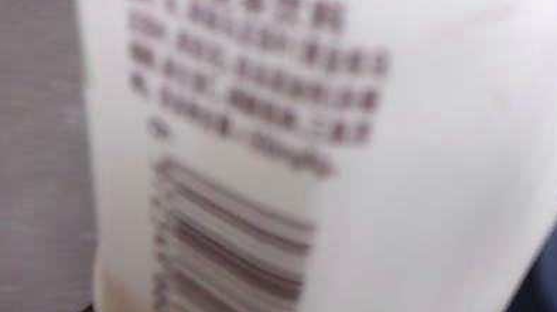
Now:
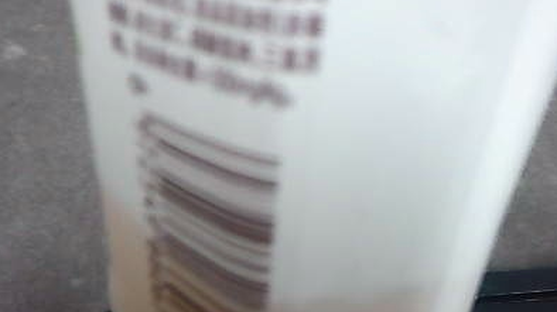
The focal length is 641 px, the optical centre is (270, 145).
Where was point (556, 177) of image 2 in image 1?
hidden
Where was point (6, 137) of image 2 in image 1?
out of view
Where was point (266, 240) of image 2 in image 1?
moved
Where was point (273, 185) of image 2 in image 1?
moved
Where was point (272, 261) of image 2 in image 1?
moved
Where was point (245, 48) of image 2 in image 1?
moved
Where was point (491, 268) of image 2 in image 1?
hidden
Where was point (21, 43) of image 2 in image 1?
out of view
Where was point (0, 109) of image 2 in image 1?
out of view
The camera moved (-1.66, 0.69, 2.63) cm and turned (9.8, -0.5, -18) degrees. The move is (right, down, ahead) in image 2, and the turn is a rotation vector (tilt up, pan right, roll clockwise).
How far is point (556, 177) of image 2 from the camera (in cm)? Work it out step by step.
Match in image 1: hidden, so can't triangulate
Depth by eye ≈ 30.5 cm
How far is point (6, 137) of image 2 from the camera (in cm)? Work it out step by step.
Match in image 1: out of view, so can't triangulate
Depth by eye ≈ 27.4 cm
